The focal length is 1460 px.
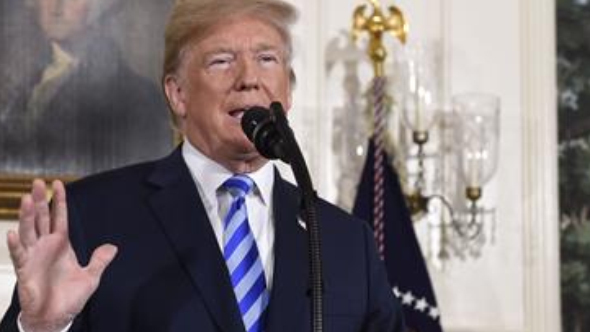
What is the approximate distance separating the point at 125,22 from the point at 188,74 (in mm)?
2030

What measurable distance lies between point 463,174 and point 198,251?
8.27ft

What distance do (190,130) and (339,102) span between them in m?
2.24

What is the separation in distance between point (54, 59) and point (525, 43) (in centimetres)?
166

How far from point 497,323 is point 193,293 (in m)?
2.74

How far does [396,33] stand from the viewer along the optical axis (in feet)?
15.9

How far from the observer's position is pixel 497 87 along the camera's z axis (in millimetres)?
5111

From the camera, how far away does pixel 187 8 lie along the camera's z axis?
2782mm

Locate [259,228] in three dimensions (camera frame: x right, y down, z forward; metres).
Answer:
(-0.07, 0.11, 2.65)

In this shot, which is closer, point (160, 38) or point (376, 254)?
point (376, 254)

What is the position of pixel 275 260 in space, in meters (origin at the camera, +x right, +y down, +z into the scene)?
(-0.03, 0.16, 2.54)

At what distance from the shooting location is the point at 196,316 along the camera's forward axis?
2395 mm

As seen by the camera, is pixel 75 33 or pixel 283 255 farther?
pixel 75 33

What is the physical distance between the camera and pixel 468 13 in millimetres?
5146

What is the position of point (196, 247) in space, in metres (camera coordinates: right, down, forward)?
(-0.17, 0.14, 2.50)

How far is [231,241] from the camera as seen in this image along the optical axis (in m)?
2.57

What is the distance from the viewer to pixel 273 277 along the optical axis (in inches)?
98.3

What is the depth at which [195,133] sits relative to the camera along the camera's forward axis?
2740mm

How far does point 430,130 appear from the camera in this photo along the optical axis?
4956 mm

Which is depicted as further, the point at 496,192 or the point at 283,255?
the point at 496,192

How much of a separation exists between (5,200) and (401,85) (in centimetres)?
137
